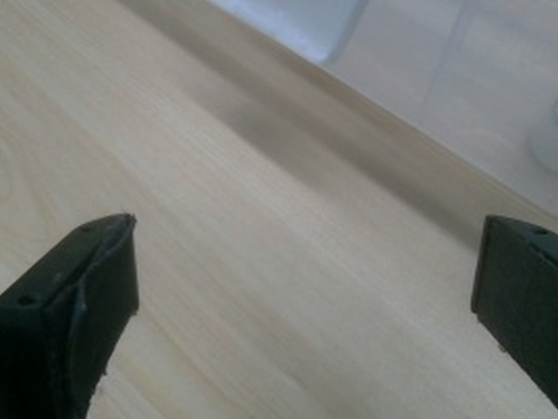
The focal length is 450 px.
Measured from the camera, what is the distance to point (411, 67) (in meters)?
0.229

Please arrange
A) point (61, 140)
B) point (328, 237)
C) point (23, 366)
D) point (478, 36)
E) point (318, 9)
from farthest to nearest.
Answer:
point (478, 36) > point (61, 140) > point (328, 237) > point (318, 9) > point (23, 366)

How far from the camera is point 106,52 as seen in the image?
0.237 meters

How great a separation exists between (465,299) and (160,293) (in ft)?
0.394

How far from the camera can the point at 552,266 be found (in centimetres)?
7.9

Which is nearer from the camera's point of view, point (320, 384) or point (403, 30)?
point (320, 384)

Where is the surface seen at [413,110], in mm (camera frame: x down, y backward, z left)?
(-47, -217, -64)

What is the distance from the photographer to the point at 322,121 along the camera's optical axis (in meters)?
0.215

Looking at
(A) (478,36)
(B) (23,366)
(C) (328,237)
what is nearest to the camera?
(B) (23,366)

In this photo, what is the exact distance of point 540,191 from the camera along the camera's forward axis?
197mm

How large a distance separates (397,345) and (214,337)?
0.226ft

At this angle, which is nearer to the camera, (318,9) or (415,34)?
(318,9)

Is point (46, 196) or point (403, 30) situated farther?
point (403, 30)

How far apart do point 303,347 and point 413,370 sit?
41mm

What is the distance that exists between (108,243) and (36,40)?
21.4 cm

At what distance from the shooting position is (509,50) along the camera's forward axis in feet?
0.764

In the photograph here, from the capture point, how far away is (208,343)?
171 millimetres

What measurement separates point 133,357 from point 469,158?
0.165m

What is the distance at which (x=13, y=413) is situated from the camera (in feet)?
0.215

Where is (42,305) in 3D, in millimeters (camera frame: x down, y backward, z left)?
(14, -62, 33)

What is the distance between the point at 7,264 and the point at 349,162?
15.5 centimetres

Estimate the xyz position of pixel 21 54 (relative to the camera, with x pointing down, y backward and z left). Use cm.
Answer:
(-8.4, -23.8, 14.0)

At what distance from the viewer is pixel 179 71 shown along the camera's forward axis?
23.1cm
